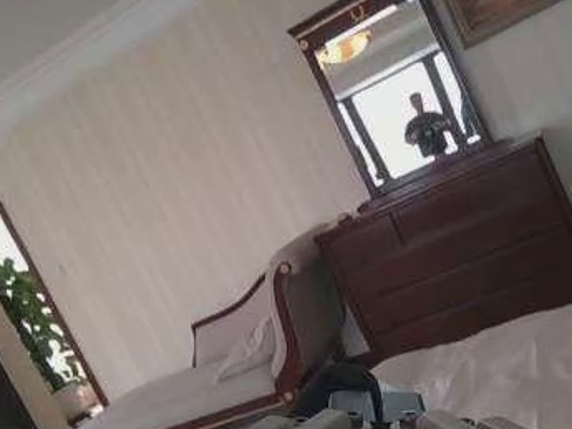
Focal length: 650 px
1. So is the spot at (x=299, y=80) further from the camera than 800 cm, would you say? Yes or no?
No.
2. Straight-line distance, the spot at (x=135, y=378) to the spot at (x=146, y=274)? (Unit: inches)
29.0 in.
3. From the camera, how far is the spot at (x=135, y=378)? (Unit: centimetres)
425.3 cm.
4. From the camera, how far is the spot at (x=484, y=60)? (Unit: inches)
123.2 in.
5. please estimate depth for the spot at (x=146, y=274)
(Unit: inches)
159.9 in.
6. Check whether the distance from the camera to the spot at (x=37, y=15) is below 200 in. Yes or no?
Yes.
